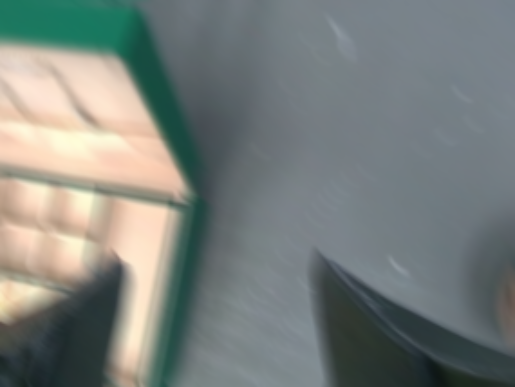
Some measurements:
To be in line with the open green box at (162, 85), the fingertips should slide 37 millimetres left.
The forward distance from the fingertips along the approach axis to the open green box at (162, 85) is 143 millimetres.
